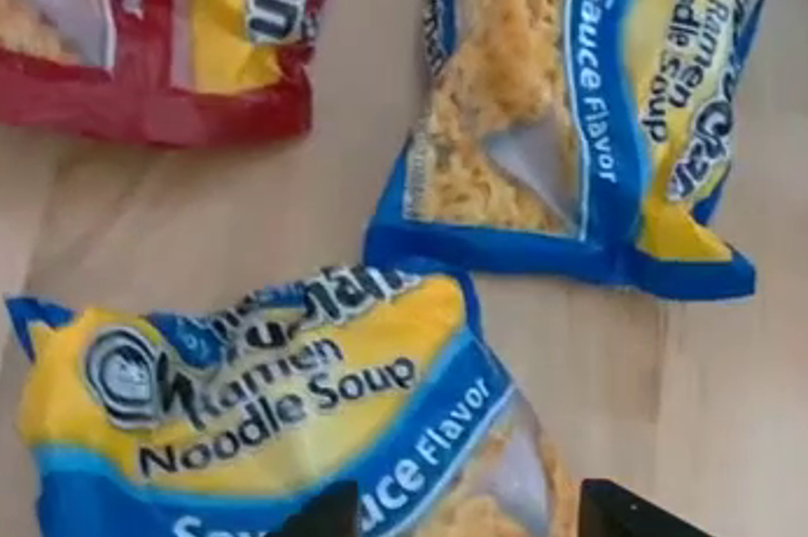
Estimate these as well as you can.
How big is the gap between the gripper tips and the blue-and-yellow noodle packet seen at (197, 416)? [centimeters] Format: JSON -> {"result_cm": 7.5}
